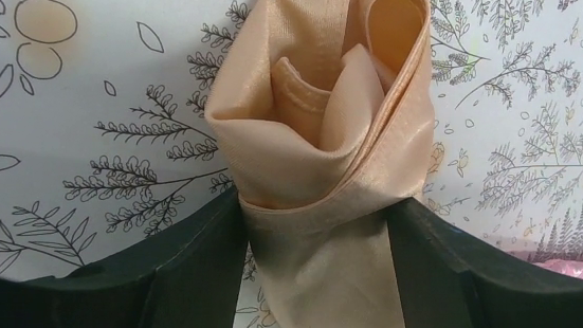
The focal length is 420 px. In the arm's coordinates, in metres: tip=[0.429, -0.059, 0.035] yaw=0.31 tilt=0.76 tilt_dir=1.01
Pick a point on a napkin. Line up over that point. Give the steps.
Napkin: pixel (329, 163)
Spot straight below the gripper: (316, 195)
Offset right in the image ~ -0.014 m (measured parallel to the ground, though from here the point appears right of the landing spot)
Offset up in the image ~ 0.028 m
Image right, in the arm's axes = (cos(yaw), sin(yaw)) = (cos(0.31), sin(0.31)) = (0.952, 0.305)
Image up, in the arm's axes = (-sin(yaw), cos(yaw)) = (-0.305, 0.952)
Move = offset right * image right + offset up * image up = -0.014 * (0.952, 0.305) + 0.028 * (-0.305, 0.952) = (-0.022, 0.022) m
Target = tip + move = (0.429, -0.059) + (-0.022, 0.022) = (0.407, -0.037) m
Length of the move = sqrt((-0.022)**2 + 0.022**2) = 0.031 m
Already lined up (within 0.02 m)? 0.031 >= 0.02, so no
